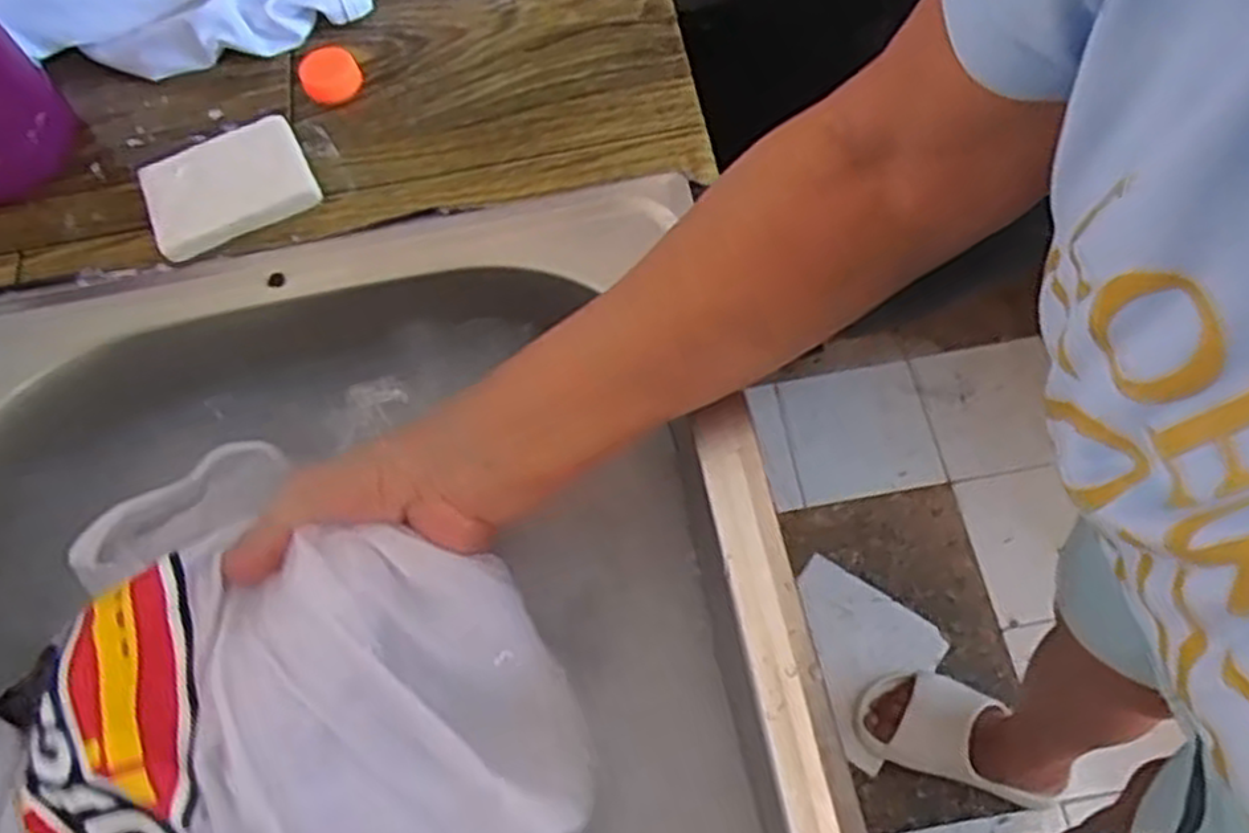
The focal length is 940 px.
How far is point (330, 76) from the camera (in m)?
0.515
